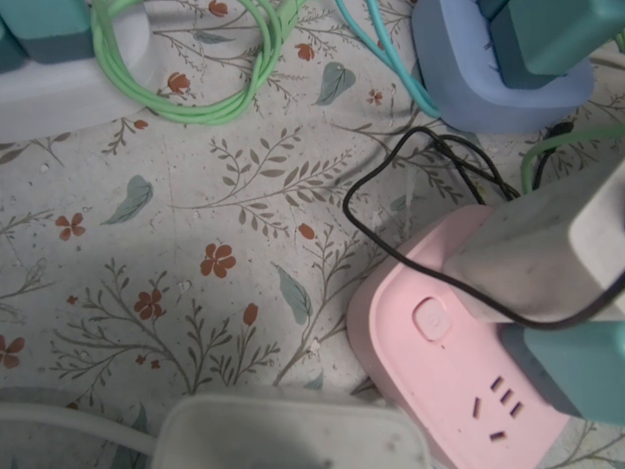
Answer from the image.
Lining my fingers up with the white plug near (x=554, y=255) takes a sideways move of 3 inches to the right.
Measured from the fingertips, the teal plug near (x=621, y=381) is 4 inches away.
In this camera frame, the fingers aim at the white plug near (x=554, y=255) once they move up.
